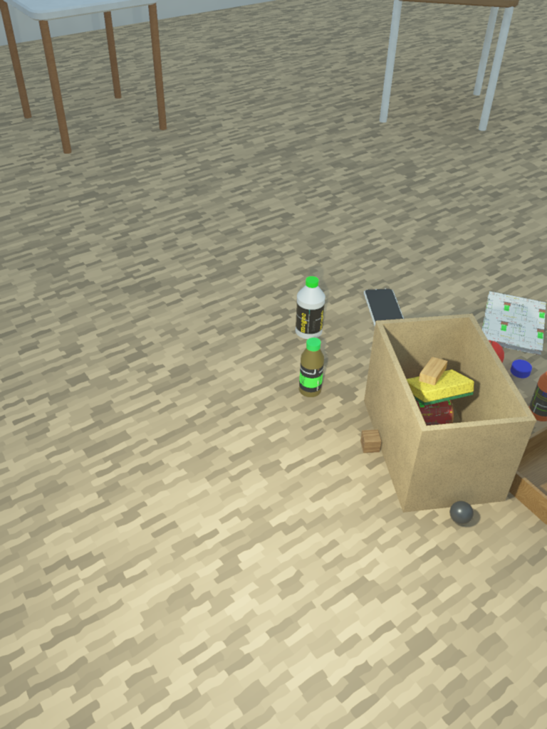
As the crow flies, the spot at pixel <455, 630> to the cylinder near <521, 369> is 67 centimetres.
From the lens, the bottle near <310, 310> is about 160 centimetres away.
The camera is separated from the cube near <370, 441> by 137 centimetres.
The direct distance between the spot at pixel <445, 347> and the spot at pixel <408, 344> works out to 8 centimetres.
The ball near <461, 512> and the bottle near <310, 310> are 59 centimetres apart.
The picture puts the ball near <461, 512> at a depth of 124 centimetres.
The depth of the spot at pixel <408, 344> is 140 centimetres.
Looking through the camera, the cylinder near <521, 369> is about 156 centimetres away.
